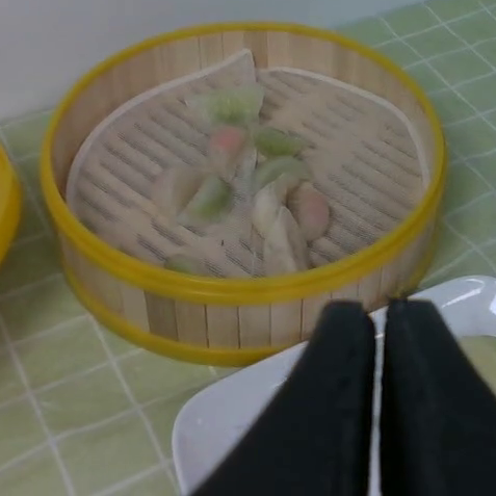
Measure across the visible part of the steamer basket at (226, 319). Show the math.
Actual size: about 25.8 cm
Edges: (62, 261), (429, 102)
Size in the image = sqrt((429 - 62)^2 + (261 - 102)^2) = 400 px
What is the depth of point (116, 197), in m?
0.610
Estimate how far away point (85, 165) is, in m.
0.630
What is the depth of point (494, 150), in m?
0.714
